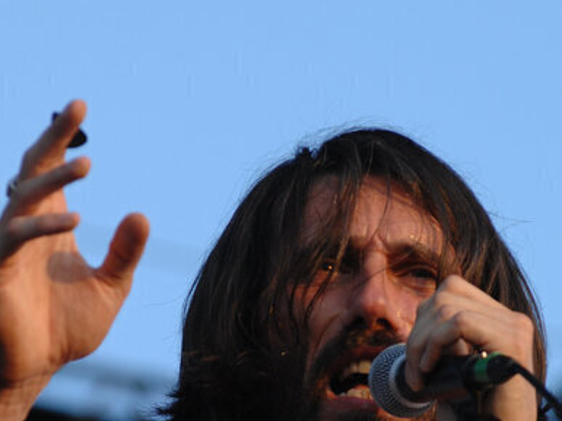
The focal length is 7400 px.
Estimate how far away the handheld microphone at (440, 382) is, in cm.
506.0
